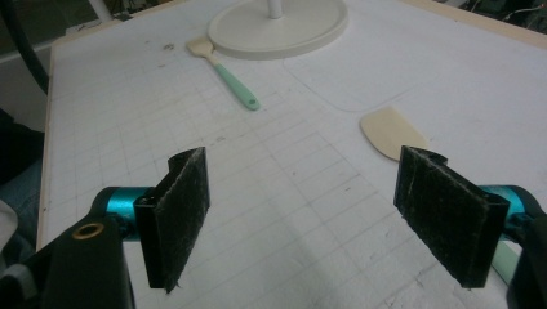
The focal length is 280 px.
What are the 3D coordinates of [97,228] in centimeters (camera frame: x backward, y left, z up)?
(-6.4, 4.1, -1.7)

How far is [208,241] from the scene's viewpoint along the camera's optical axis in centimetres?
19.9

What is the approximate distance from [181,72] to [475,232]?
0.362 meters

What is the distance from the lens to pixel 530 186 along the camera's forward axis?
0.633ft

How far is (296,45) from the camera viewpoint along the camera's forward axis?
0.348 meters

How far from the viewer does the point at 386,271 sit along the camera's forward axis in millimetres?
169

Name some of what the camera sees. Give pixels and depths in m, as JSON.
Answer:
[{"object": "teal-handled spatula", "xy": [236, 86], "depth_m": 0.316}]

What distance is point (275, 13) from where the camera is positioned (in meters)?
0.403

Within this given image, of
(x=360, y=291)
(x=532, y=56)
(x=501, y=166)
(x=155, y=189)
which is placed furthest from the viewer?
(x=532, y=56)

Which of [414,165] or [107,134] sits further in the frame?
[107,134]

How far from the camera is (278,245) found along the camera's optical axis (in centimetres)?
19.0

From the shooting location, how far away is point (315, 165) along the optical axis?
0.231 m

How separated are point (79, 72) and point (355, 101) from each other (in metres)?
0.391

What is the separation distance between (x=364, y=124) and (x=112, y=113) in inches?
10.92

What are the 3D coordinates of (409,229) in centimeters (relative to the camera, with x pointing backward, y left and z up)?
(-18.4, -9.0, -5.0)

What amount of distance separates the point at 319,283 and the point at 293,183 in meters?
0.077

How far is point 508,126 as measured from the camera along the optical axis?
0.755ft

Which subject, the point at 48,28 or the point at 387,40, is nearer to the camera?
the point at 387,40
